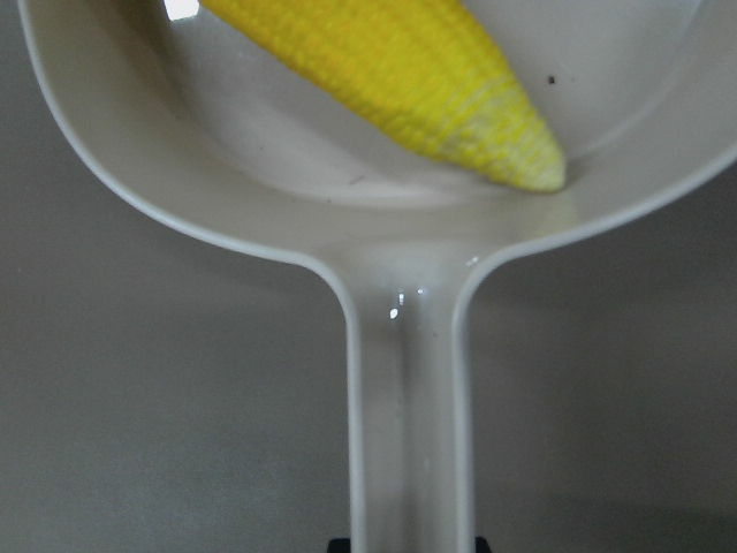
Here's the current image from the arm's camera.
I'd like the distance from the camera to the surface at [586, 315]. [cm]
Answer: 20.5cm
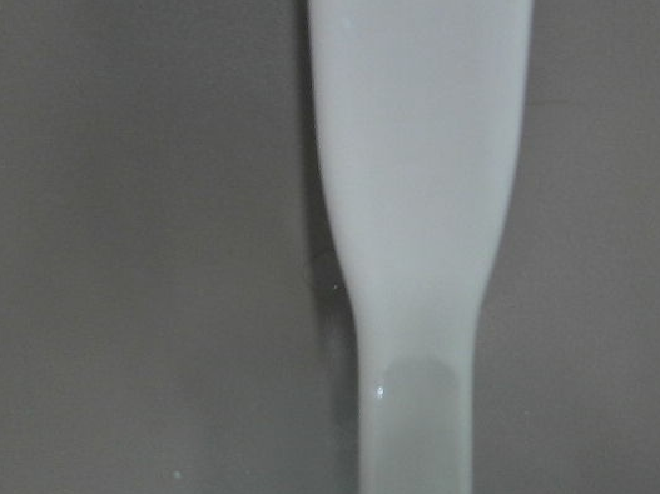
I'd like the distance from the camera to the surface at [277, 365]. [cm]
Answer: 21.2cm
